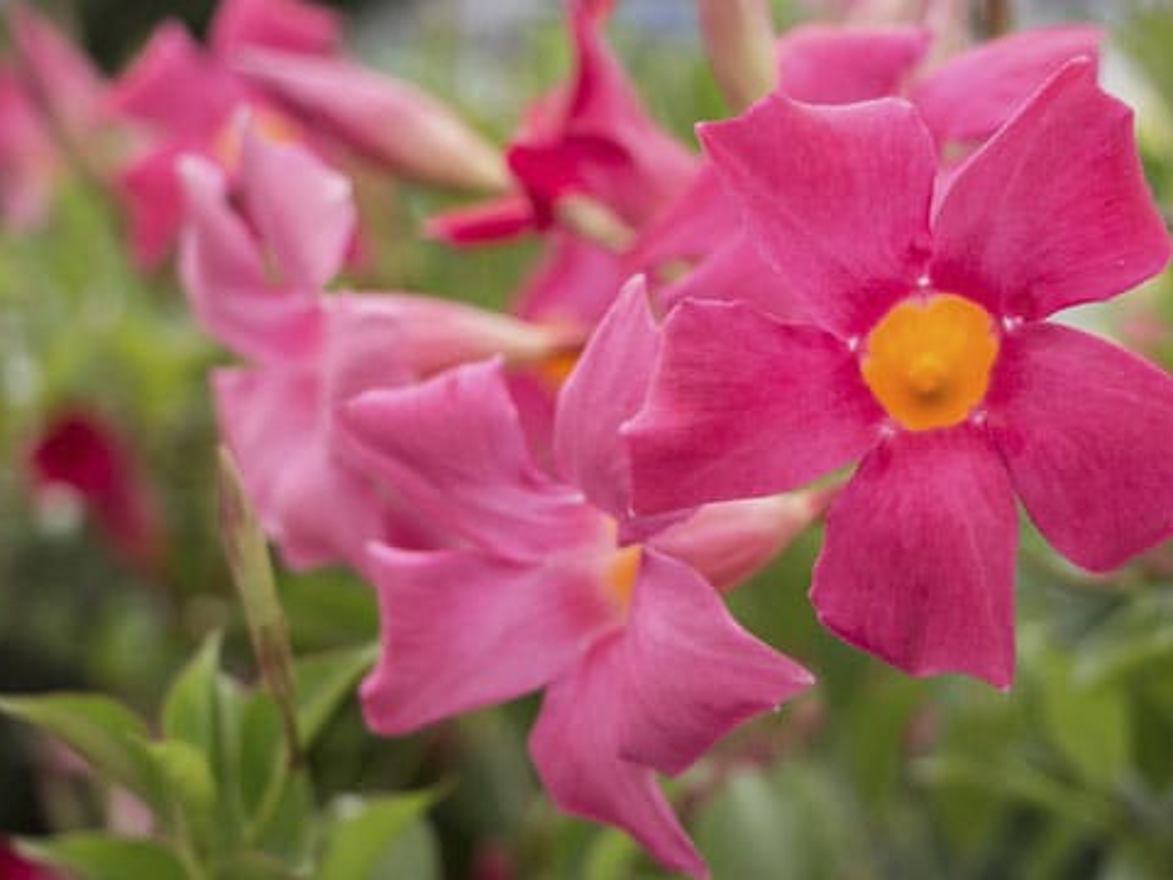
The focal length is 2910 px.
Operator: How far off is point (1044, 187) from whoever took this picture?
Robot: around 31.6 centimeters
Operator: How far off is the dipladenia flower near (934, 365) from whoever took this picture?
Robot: around 33.6 centimeters
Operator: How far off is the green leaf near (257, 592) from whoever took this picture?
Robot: around 36.9 centimeters
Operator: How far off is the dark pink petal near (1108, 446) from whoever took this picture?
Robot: around 31.7 centimeters
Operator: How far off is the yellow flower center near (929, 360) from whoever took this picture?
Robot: around 33.7 centimeters
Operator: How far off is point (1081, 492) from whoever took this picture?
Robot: around 32.0 centimeters
